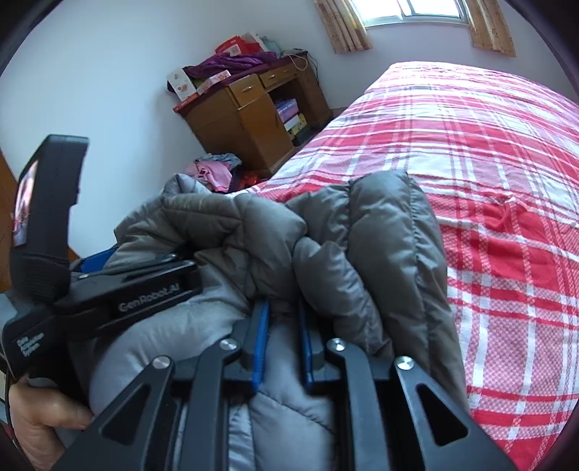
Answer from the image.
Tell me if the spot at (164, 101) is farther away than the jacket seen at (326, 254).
yes
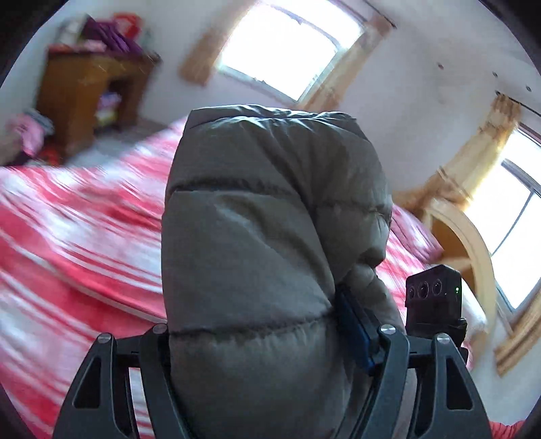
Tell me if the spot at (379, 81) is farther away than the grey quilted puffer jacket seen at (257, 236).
yes
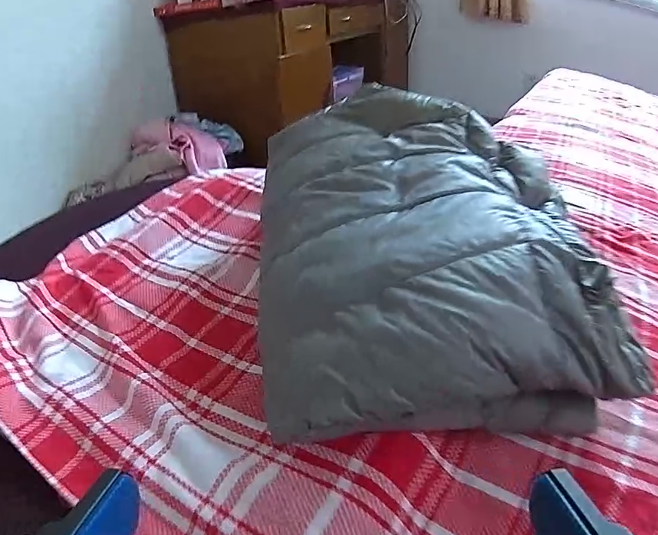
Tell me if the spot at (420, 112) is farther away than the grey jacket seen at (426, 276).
yes
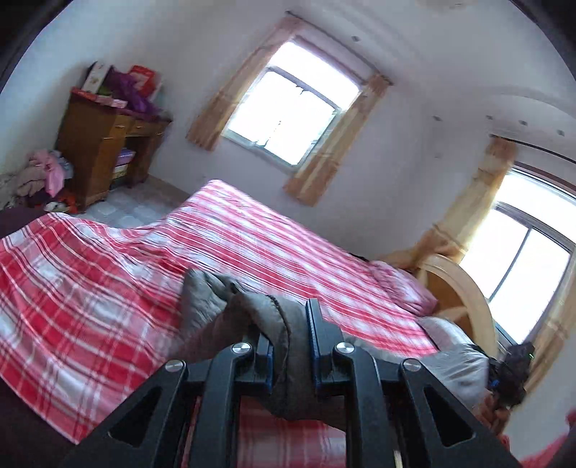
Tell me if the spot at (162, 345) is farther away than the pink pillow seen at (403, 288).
no
